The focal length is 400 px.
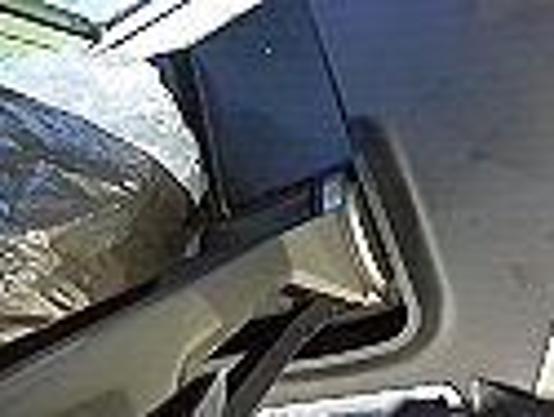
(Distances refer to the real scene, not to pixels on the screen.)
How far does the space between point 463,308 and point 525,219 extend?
94 mm

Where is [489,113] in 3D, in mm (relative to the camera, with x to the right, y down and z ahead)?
(188, -84, 345)

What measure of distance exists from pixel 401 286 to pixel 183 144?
0.244 m

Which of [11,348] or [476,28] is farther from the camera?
[476,28]

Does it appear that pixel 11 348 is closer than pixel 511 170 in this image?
Yes

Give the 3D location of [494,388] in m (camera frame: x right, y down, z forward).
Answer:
(0.054, 0.045, 0.098)

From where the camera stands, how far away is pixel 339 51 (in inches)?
15.60

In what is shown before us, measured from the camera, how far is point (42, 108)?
1.132ft

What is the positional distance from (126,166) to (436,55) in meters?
0.294

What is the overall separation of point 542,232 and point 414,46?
201 millimetres

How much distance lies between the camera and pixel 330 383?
0.401m

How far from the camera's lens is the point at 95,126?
352 mm

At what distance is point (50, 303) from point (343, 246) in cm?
22.5

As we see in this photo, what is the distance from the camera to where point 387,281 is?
34.3cm

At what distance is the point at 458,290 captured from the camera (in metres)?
0.353

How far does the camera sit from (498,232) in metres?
0.342

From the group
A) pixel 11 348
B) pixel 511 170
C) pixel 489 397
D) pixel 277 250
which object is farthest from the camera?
pixel 511 170

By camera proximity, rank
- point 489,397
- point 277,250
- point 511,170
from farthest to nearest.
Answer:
point 511,170 → point 277,250 → point 489,397

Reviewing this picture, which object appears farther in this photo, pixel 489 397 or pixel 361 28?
pixel 361 28

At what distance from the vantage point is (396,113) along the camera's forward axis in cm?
37.3

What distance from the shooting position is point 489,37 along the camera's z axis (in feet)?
1.127

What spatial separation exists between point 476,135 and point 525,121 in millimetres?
40

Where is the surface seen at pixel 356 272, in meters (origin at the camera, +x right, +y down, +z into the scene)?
(0.063, 0.051, 0.313)
